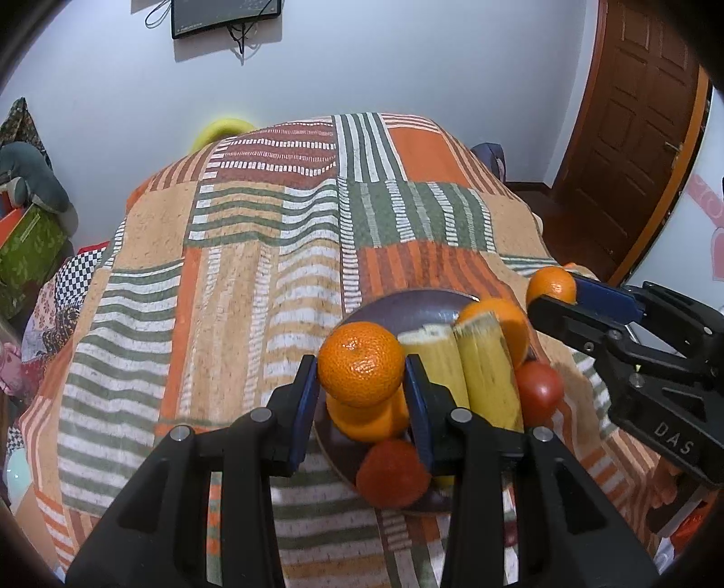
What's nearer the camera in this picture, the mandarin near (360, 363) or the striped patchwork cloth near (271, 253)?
The mandarin
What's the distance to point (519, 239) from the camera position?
About 38.8 cm
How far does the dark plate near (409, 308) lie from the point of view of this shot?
About 25.6 cm
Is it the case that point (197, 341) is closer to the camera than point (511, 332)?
No
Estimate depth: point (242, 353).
About 23.4 cm
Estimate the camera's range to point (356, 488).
About 15.4 cm
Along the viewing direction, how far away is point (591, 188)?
About 138.6 cm
